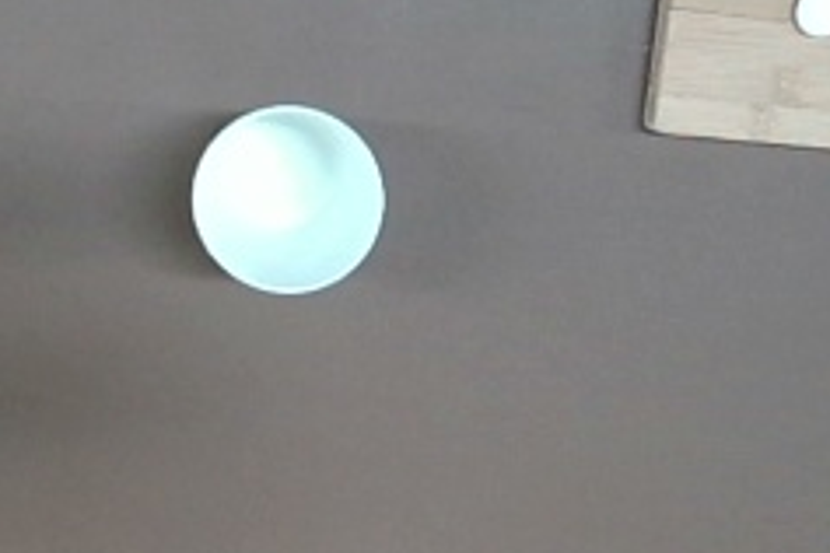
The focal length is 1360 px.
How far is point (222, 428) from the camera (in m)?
0.648
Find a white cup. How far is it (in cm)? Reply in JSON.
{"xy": [285, 190], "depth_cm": 61.0}
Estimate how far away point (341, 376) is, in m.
0.644
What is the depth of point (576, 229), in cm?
63.0
